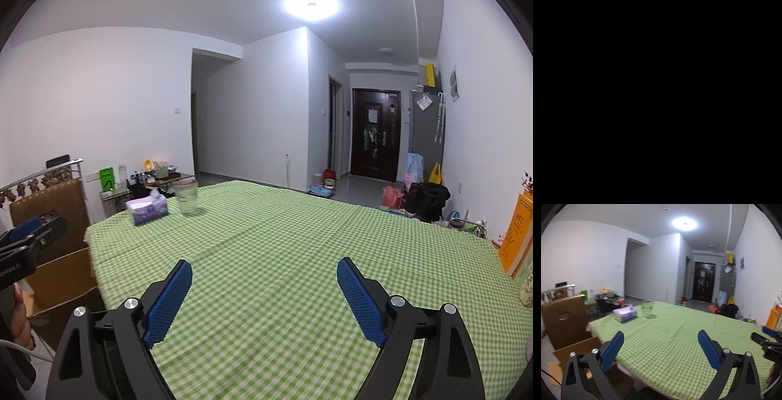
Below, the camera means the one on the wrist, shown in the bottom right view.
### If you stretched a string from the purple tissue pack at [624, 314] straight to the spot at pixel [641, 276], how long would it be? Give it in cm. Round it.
approximately 347 centimetres

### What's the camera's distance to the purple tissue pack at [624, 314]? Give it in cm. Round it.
approximately 54 centimetres

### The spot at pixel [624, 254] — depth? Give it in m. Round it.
approximately 2.57 metres

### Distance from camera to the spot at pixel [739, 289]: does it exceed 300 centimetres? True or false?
false

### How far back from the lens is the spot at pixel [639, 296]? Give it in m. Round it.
approximately 3.95 metres

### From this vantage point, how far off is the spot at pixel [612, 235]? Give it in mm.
approximately 1921 millimetres

